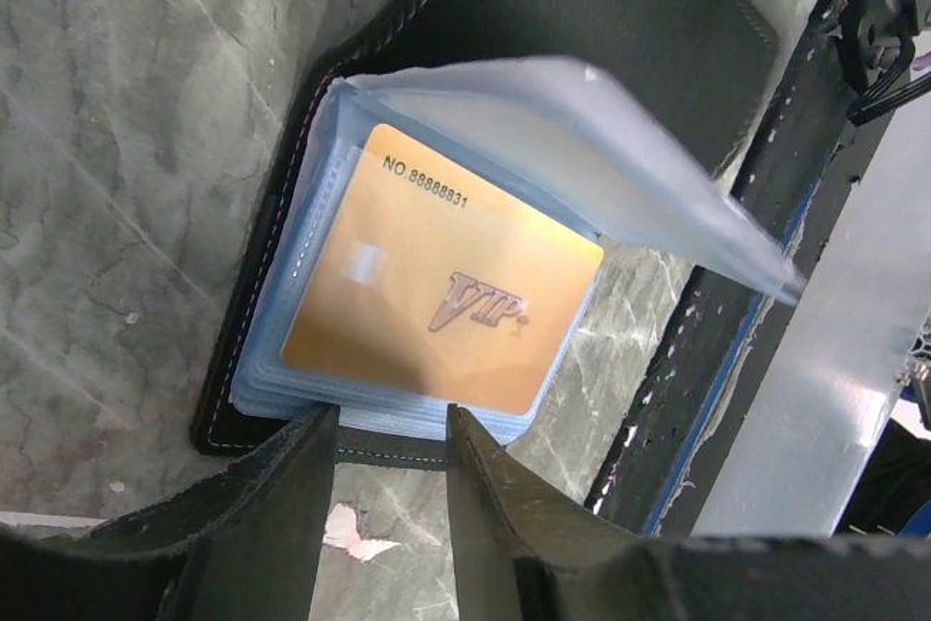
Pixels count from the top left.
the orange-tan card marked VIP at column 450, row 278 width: 5 cm.
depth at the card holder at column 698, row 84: 22 cm.
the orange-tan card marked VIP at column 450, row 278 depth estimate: 15 cm.
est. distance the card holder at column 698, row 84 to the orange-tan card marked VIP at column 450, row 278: 14 cm.
